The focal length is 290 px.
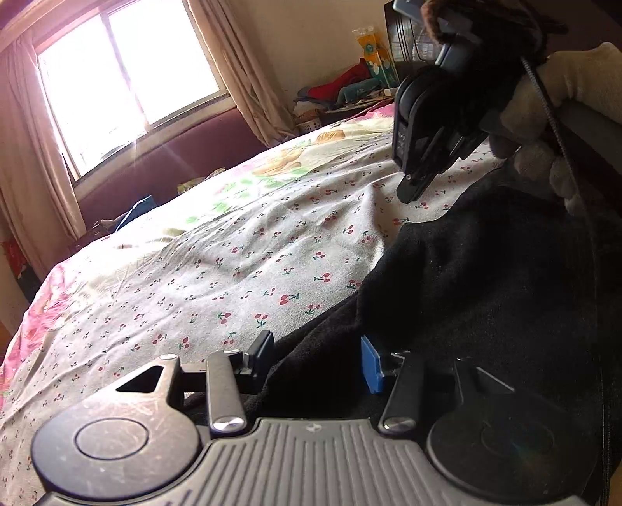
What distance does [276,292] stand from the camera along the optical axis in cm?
25.7

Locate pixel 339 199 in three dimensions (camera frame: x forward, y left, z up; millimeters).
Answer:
(379, -37, 94)

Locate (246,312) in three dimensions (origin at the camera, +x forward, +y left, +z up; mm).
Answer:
(249, 57, -37)

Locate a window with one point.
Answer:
[124,78]

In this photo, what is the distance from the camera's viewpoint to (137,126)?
1.68m

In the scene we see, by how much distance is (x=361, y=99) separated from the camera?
4.577 ft

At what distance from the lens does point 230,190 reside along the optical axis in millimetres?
643

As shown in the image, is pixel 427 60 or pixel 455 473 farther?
pixel 427 60

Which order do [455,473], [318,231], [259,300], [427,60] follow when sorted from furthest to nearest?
[427,60] → [318,231] → [259,300] → [455,473]

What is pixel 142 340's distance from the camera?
264 mm

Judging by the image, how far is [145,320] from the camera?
11.68 inches

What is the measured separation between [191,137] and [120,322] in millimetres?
1784

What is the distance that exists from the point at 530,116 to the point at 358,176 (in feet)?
1.06

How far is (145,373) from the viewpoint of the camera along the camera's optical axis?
0.08 m

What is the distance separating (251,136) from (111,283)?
64.70 inches

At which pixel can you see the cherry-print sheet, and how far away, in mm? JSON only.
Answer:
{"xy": [233, 265], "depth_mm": 336}

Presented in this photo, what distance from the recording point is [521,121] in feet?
0.37

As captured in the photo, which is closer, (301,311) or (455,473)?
(455,473)

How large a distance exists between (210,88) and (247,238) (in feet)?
6.71
